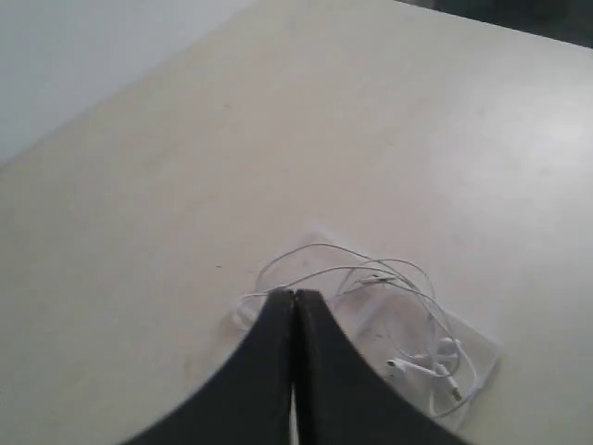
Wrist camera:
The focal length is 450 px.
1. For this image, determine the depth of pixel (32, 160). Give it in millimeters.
517 mm.
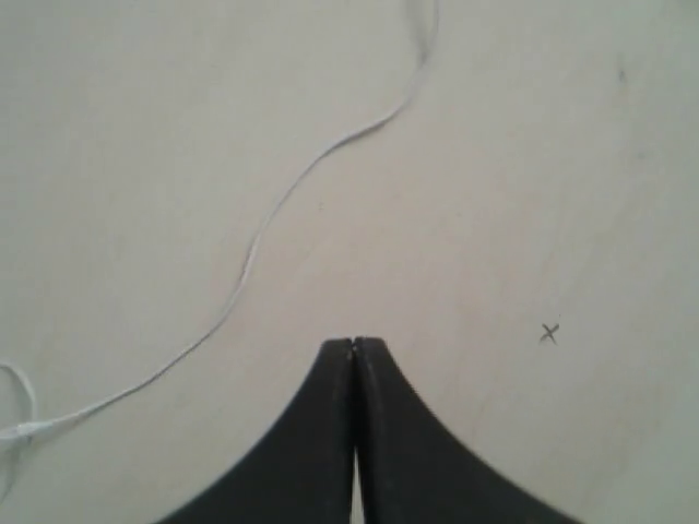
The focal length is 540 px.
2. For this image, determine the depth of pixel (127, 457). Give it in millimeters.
242 mm.
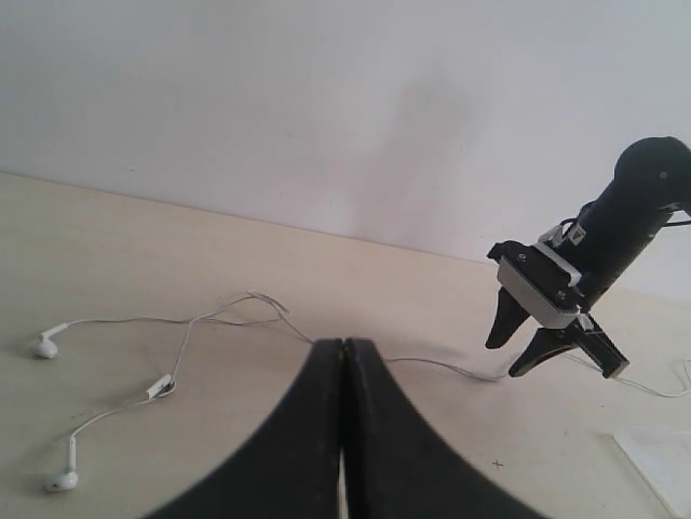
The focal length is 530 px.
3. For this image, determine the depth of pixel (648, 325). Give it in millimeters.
806 mm.
